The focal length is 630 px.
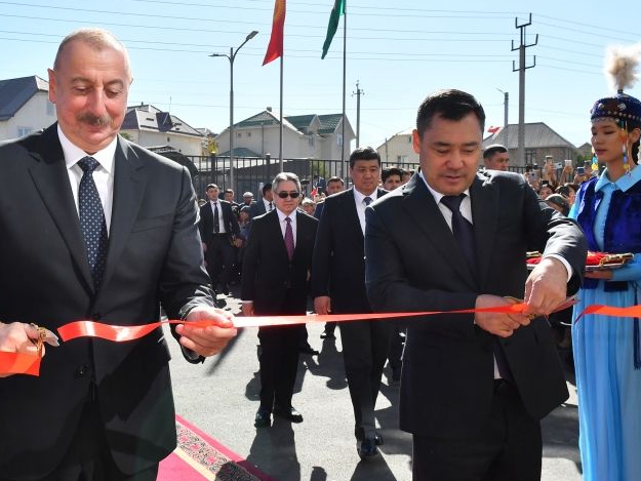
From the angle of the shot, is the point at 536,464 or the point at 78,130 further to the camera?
the point at 536,464

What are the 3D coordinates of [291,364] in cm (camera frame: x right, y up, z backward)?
(-25, -106, -545)

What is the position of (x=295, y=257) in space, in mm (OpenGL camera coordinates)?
(-235, -160, -5889)

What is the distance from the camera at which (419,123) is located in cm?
229

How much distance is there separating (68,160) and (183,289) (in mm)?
560

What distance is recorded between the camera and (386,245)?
7.66 ft

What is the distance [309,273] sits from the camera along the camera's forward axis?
6.38 m

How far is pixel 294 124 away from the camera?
224ft

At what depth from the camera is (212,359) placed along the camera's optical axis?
24.7 ft

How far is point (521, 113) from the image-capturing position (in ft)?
86.8

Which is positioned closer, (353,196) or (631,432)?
(631,432)

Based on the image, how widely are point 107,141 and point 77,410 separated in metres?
0.84

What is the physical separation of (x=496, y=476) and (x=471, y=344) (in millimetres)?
482

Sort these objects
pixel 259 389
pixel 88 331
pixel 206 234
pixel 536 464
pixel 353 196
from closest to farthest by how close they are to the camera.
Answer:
pixel 88 331, pixel 536 464, pixel 353 196, pixel 259 389, pixel 206 234

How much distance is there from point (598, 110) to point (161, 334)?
7.69 ft

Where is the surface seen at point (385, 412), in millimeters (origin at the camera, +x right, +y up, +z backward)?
(553, -1498, -5617)

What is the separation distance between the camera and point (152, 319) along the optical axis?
2.08 meters

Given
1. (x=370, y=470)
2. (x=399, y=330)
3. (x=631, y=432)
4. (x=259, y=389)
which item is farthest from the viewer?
(x=399, y=330)

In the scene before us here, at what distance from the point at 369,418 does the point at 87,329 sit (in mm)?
3165

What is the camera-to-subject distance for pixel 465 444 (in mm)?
2227

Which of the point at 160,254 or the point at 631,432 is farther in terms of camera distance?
the point at 631,432

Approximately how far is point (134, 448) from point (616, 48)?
323 cm

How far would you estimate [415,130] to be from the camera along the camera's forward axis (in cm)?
234
